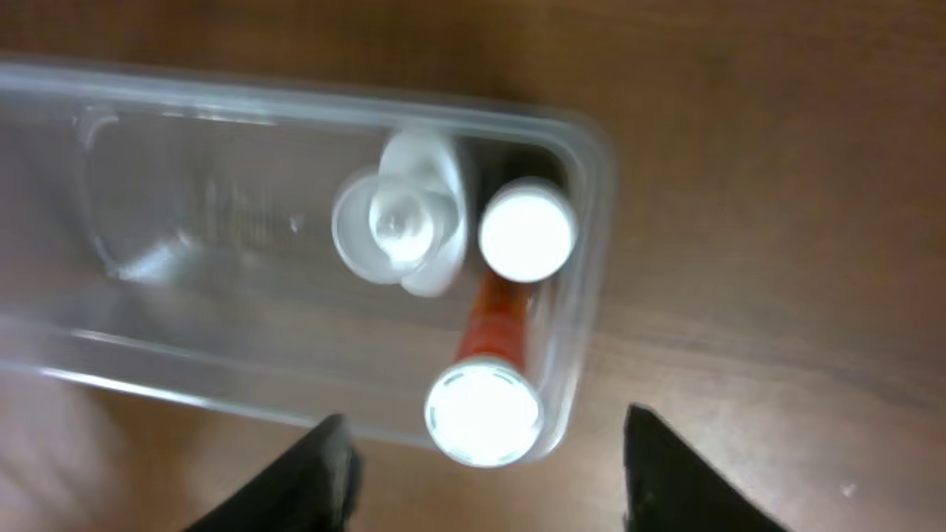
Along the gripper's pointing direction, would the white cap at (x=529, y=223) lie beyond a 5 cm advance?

yes

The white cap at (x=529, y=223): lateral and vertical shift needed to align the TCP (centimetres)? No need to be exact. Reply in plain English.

About 2 cm to the right and 2 cm up.

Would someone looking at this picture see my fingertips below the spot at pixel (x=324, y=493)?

No.

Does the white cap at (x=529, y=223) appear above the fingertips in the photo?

Yes.

